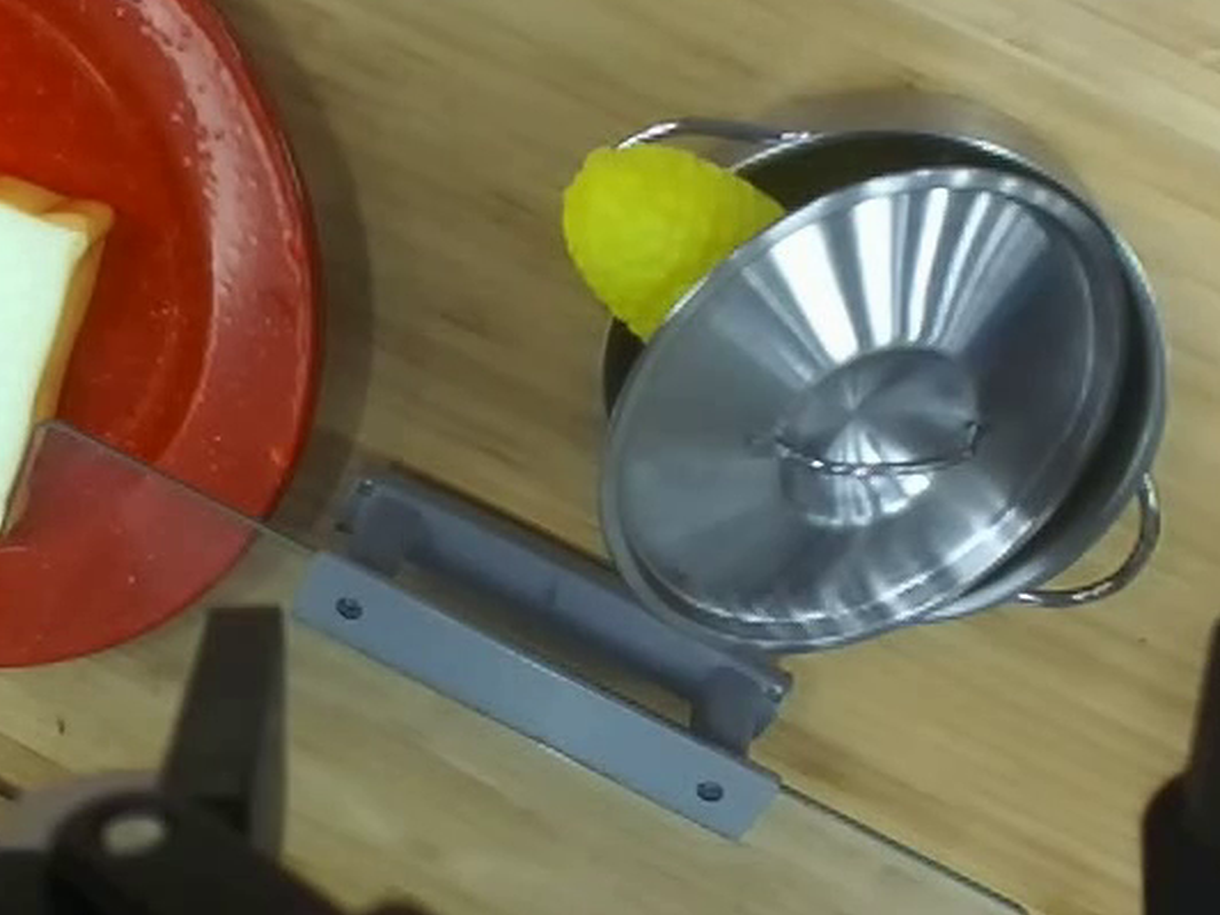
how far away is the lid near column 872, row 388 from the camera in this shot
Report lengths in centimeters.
35 cm.

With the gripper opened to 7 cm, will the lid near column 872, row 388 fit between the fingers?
No.

